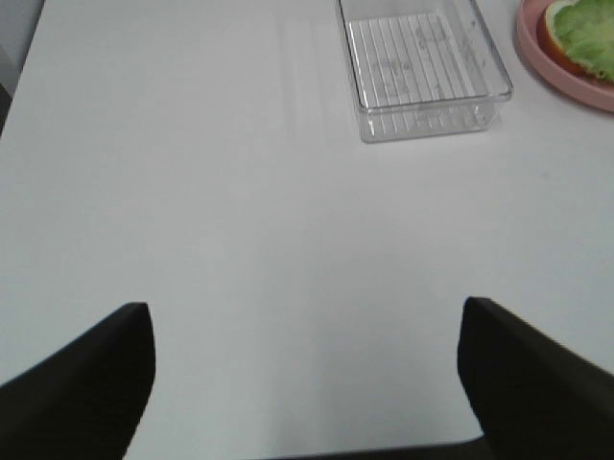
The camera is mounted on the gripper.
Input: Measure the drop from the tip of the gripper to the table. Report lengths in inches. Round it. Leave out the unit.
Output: 9
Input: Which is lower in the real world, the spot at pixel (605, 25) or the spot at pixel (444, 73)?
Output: spot at pixel (444, 73)
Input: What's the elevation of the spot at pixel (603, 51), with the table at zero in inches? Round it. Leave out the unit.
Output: 1
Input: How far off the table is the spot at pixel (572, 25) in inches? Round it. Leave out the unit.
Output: 1
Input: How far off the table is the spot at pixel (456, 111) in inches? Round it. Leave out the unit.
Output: 1
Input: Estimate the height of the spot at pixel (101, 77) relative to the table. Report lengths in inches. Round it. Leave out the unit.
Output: 0
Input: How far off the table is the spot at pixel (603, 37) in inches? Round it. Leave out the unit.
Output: 1
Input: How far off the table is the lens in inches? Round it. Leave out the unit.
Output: 14
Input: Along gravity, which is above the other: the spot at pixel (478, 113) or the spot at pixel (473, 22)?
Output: spot at pixel (473, 22)
